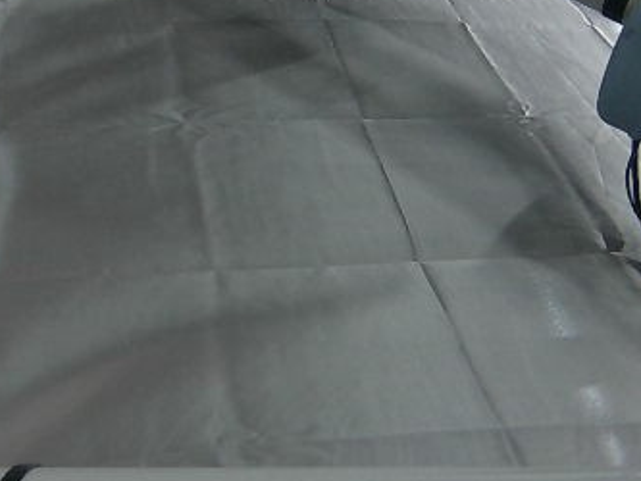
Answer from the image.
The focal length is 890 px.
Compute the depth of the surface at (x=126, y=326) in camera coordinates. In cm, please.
64.7 centimetres
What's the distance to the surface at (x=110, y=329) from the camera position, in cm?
64.3 centimetres
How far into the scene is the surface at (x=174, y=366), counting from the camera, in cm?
62.9 centimetres
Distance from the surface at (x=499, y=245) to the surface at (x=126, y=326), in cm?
33.3 centimetres
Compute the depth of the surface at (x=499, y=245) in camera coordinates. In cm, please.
78.8 centimetres
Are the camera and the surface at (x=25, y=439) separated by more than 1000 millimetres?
no
